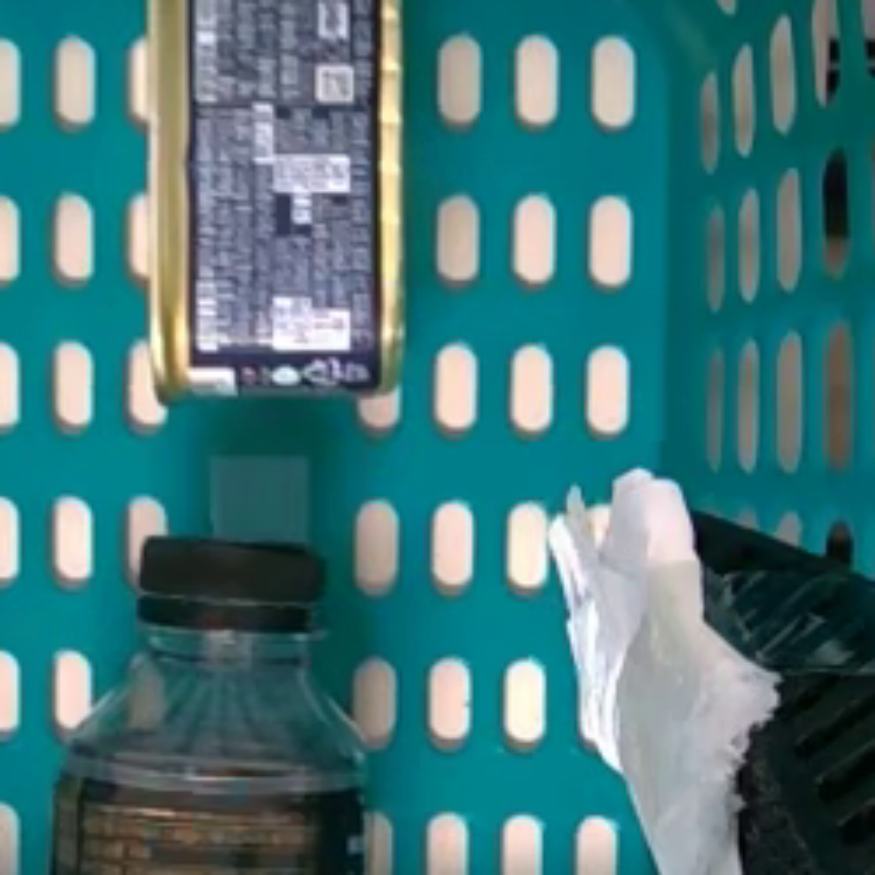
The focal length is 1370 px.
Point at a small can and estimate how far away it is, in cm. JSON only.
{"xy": [278, 229], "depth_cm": 27.1}
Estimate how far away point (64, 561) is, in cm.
33.2
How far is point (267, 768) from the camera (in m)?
0.265
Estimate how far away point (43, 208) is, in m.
0.327
